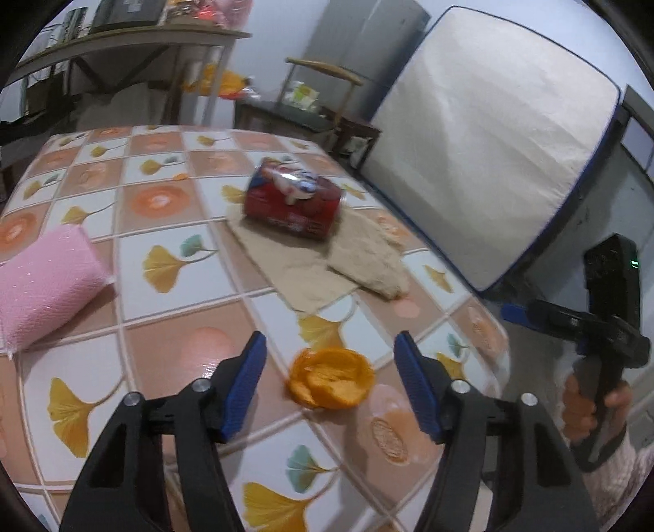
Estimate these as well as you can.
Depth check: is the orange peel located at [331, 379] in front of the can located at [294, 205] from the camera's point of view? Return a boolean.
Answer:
true
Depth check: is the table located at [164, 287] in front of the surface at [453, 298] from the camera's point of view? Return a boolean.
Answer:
true
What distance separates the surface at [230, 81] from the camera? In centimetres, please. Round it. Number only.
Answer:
132
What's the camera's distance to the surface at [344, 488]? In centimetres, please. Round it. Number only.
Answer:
12
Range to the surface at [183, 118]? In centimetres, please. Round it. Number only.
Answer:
117
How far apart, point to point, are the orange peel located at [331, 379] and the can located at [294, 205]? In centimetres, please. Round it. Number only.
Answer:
16
